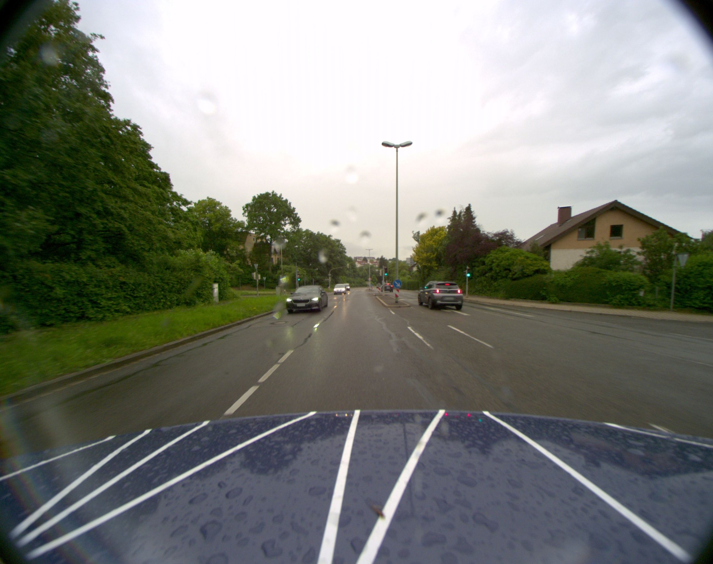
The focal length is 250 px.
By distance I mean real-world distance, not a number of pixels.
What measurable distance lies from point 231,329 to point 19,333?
5.61 metres

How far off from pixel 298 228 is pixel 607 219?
58727mm

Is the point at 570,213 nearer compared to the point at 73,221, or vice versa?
the point at 73,221

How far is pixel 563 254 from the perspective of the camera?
2579 cm

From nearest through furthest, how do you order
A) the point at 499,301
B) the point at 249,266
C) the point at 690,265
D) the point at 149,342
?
the point at 149,342 < the point at 690,265 < the point at 499,301 < the point at 249,266

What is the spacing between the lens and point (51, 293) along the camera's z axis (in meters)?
8.01

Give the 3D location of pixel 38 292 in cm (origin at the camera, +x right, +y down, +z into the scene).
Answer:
(-979, 22, 769)

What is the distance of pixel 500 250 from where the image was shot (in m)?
23.5

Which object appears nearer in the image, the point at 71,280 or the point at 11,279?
the point at 11,279

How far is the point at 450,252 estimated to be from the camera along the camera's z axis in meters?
32.2

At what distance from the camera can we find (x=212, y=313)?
394 inches

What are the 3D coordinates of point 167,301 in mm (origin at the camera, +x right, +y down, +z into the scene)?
(-10203, 904, 13431)

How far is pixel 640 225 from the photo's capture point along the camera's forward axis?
2364 cm

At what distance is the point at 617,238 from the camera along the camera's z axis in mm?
24305

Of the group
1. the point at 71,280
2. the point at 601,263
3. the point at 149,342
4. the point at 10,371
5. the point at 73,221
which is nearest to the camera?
the point at 10,371

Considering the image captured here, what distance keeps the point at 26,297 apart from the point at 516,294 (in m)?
25.0

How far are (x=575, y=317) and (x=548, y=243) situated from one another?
16.7 m

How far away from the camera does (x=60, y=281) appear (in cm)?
849

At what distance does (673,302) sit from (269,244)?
62.8 metres

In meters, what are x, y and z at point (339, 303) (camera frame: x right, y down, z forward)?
(-1.45, 1.48, 20.02)

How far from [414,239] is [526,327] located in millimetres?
38879

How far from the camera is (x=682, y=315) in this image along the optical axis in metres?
12.5

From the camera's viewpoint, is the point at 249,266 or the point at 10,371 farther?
the point at 249,266
